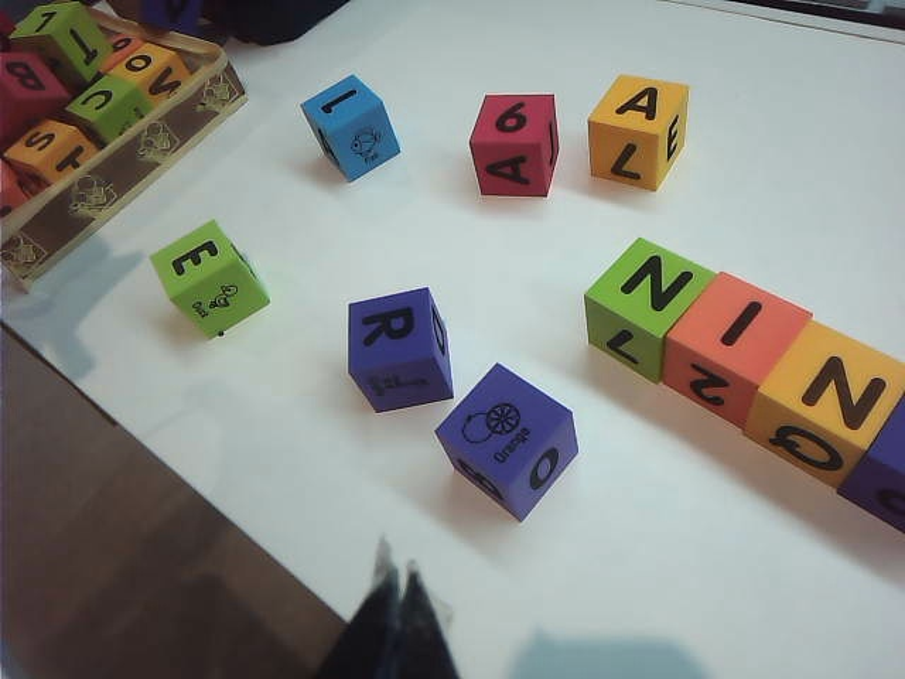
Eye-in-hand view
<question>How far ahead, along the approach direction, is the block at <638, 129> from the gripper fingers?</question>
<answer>~0.375 m.</answer>
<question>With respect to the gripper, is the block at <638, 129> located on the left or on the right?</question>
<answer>Right.</answer>
